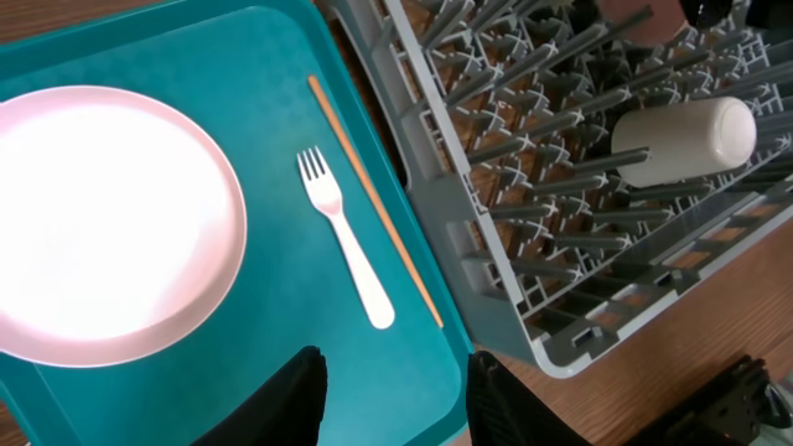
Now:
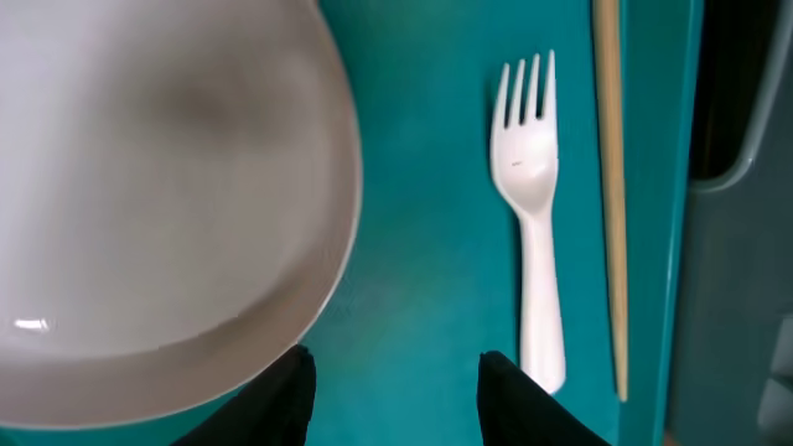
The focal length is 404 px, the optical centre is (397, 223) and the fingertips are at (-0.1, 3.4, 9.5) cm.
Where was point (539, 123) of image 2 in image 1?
[324, 175]
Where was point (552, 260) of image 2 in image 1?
[353, 236]
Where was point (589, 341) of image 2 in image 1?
[401, 288]
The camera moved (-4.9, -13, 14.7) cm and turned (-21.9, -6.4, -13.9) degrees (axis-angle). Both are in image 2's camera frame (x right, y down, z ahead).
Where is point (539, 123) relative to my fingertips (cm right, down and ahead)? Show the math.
Match in image 1: (324, 175)
Lens distortion: small
Corrected for the turn = (324, 175) rotated by (21.9, 6.4, 13.9) degrees = (399, -8)
Parallax in x = 399 - 539 = -140 px
Pixels from centre = 399 - 397 = 2 px
Depth = (focal length * move right - pixels from centre * move ahead) / parallax = (404 * (-4.9) - 2 * 14.7) / (-140) = (-1979.6 - 29.4) / (-140) = -2009 / (-140) = 14.3 cm
Right of the camera = (x - centre x) * depth / focal length = (539 - 397) * 14.3 / 404 = 5.0 cm
Down from the camera = (y - centre y) * depth / focal length = (123 - 223) * 14.3 / 404 = -3.5 cm
From the fingertips = (right, down, depth) - fingertips = (5.0, -3.5, 14.3) - (-0.1, 3.4, 9.5) = (5.1, -6.9, 4.8) cm
Between the fingers? no
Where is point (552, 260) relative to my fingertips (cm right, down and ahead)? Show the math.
Match in image 1: (353, 236)
Lens distortion: small
Corrected for the turn = (353, 236) rotated by (21.9, 6.4, 13.9) degrees = (415, 71)
Parallax in y = 71 - 260 = -189 px
Pixels from centre = 71 - 223 = -152 px
Depth = (focal length * move down - pixels from centre * move ahead) / parallax = (404 * (-13) - (-152) * 14.7) / (-189) = (-5252 - (-2234.4)) / (-189) = -3017.6 / (-189) = 16.0 cm
Right of the camera = (x - centre x) * depth / focal length = (552 - 397) * 16.0 / 404 = 6.1 cm
Down from the camera = (y - centre y) * depth / focal length = (260 - 223) * 16.0 / 404 = 1.5 cm
From the fingertips = (right, down, depth) - fingertips = (6.1, 1.5, 16.0) - (-0.1, 3.4, 9.5) = (6.2, -1.9, 6.5) cm
Between the fingers? no
